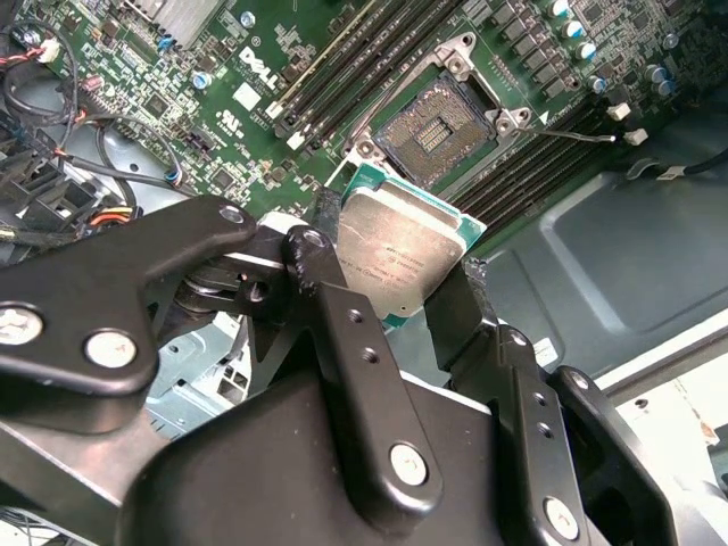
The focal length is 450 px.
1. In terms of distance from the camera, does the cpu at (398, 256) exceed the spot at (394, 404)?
yes
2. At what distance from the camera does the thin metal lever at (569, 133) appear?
roughly 27 centimetres
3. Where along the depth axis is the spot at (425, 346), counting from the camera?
roughly 30 centimetres
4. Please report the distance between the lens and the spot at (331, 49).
roughly 26 centimetres
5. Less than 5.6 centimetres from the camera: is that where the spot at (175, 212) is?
no
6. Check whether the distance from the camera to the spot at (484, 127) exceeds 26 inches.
no
